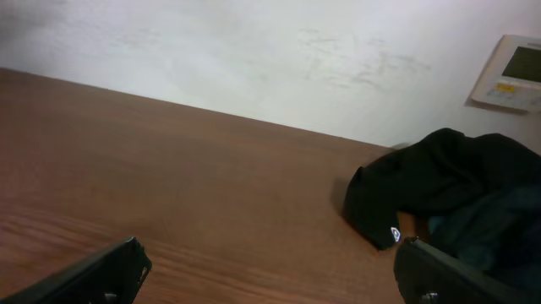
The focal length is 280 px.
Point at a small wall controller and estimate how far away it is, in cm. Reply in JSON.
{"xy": [511, 72], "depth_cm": 50.4}
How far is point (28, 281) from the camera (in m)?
0.24
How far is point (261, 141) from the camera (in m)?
0.54
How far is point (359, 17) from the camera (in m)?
0.51
